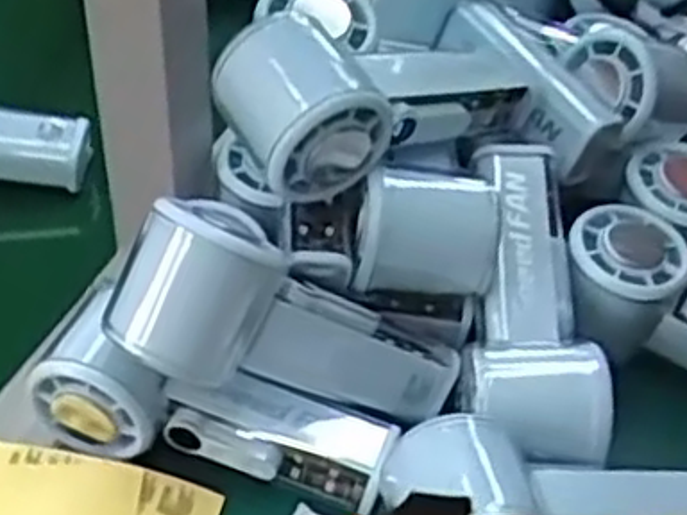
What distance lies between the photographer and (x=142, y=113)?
1.669 ft

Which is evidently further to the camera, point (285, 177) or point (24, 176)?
point (24, 176)

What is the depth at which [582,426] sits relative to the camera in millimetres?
471

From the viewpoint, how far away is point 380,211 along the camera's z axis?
47.7 cm

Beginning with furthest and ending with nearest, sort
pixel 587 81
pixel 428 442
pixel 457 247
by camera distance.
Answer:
pixel 587 81 → pixel 457 247 → pixel 428 442

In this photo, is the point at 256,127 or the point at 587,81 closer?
the point at 256,127

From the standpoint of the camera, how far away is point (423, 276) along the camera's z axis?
0.485m

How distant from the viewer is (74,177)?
1.980 feet

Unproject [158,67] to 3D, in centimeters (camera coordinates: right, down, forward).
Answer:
(-8.0, -8.2, 48.9)

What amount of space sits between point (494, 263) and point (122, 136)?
18.2 cm

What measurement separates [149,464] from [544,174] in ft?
0.744

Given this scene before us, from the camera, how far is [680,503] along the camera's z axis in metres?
0.454

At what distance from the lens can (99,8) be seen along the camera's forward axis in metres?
0.473

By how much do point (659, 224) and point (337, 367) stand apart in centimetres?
17.9

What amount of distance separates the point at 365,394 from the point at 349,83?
0.439ft

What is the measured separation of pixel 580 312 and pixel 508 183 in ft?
0.224

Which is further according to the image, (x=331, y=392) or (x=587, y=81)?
(x=587, y=81)

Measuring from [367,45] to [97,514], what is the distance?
0.811ft

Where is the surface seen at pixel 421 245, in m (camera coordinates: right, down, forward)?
(0.034, -0.005, 0.483)

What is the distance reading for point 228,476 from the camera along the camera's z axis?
0.471 meters

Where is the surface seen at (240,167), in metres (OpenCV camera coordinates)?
(-0.049, -0.042, 0.530)

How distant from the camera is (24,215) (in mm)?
625

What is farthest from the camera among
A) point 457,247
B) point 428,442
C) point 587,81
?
point 587,81
